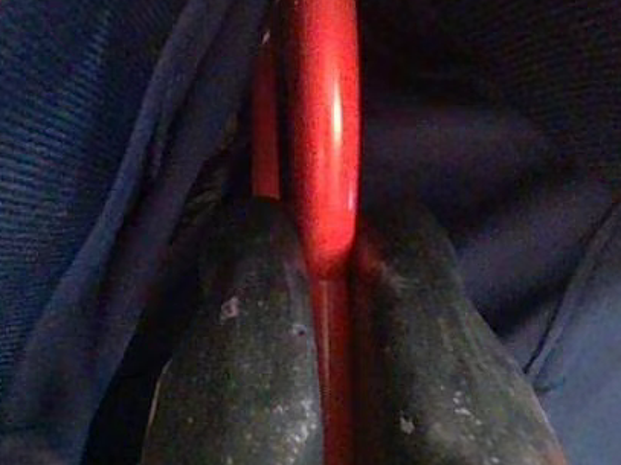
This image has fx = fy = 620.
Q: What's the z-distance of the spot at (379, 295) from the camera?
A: 0.071 m
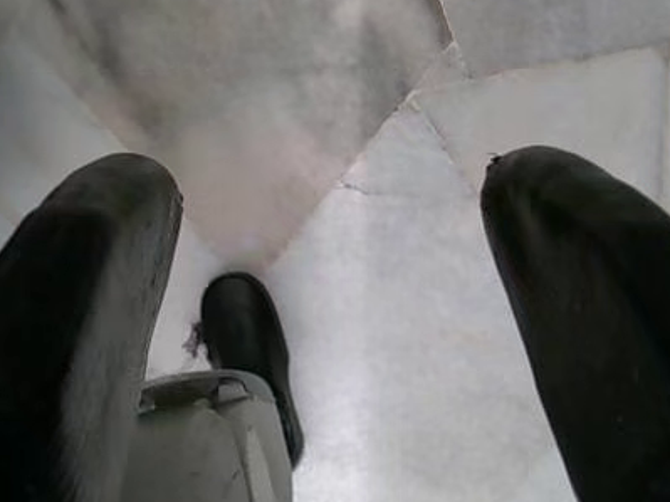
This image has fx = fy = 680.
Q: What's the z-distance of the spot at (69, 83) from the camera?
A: 0.605 m
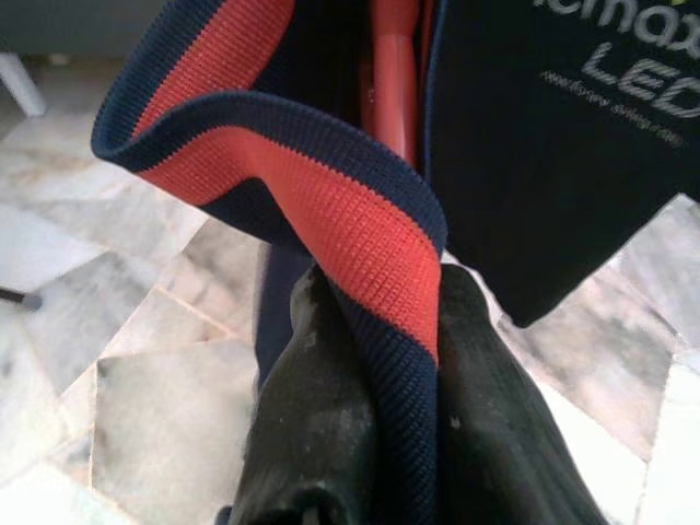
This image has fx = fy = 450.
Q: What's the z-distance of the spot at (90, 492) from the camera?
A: 0.634 m
